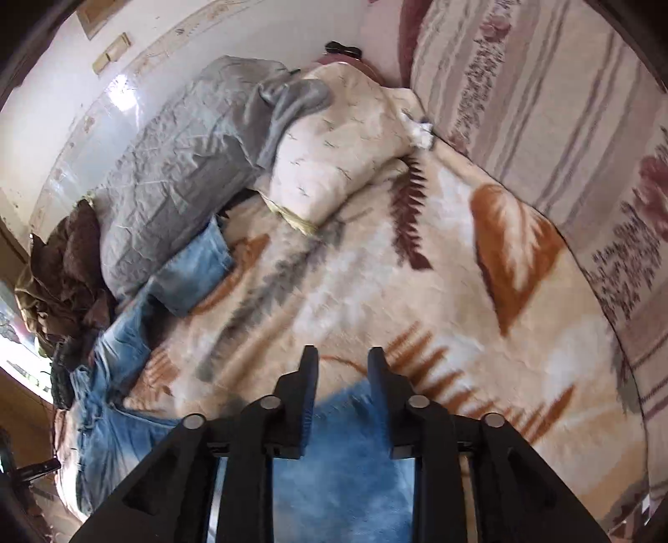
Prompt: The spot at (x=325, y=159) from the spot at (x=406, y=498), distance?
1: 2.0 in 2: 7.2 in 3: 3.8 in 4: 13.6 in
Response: 4

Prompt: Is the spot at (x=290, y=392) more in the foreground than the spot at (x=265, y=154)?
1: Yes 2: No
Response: 1

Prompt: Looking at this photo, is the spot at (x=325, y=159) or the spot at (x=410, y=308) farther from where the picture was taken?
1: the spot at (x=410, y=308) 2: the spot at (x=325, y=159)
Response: 2

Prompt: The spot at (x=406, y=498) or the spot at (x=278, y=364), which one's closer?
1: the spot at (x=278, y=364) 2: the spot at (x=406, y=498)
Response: 2

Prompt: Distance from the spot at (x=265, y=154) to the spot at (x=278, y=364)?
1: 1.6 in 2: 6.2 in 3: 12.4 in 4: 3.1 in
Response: 3

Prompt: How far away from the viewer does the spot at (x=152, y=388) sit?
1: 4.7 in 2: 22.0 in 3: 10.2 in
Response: 3

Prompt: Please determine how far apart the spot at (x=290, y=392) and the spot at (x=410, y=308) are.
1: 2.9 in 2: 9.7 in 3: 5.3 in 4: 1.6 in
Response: 3

